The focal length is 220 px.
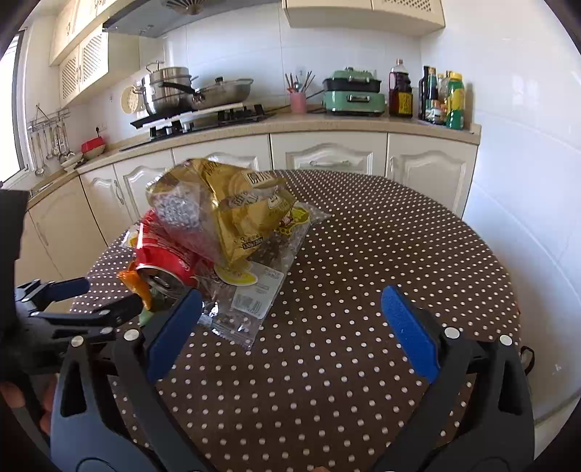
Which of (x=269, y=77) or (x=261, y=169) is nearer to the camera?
(x=261, y=169)

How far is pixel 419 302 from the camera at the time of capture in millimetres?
164

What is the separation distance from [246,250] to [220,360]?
9.0 cm

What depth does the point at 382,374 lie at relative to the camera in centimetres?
11.6

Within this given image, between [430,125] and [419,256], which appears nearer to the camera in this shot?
[419,256]

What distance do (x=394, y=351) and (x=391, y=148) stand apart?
2.336ft

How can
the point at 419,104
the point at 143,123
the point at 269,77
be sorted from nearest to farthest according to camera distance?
the point at 419,104
the point at 143,123
the point at 269,77

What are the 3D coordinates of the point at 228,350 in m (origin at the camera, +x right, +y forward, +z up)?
(-0.047, 0.143, -0.095)

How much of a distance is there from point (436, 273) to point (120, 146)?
201.2 cm

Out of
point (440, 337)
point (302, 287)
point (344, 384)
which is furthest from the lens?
point (302, 287)

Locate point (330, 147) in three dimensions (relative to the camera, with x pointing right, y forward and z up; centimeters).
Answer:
(13.0, 71.6, 25.4)

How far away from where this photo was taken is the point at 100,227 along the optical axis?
105.6cm

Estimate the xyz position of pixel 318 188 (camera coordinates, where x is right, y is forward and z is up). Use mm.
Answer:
(46, 388, 60)

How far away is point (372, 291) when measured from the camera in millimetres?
184

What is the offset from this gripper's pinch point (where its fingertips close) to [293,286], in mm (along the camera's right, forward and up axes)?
(1, 70, -21)

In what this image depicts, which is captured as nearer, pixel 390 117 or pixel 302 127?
pixel 302 127

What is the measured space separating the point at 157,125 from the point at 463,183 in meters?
1.372

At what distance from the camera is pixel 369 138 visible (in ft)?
2.240

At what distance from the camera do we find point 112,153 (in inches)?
37.47

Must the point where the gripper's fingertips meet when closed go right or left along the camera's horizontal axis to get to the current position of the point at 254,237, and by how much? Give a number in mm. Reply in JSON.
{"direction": "left", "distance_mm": 31}

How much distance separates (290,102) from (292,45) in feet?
1.237

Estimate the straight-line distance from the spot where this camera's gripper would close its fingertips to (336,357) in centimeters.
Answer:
6.5

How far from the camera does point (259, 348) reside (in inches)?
5.71

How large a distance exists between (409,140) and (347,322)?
28.34 inches

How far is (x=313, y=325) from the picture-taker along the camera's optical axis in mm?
161

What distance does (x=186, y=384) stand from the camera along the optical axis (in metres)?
0.116

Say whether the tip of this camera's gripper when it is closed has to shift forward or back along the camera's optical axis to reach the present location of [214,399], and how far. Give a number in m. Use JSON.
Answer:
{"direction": "back", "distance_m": 0.021}
